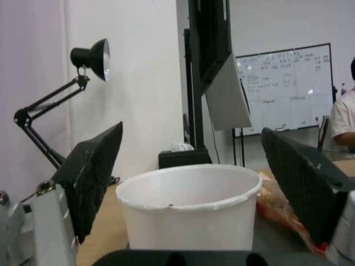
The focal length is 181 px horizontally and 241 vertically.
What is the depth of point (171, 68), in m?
0.844
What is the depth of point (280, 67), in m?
2.822
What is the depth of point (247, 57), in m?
2.827
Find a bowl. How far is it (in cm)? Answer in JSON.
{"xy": [188, 206], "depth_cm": 20.6}
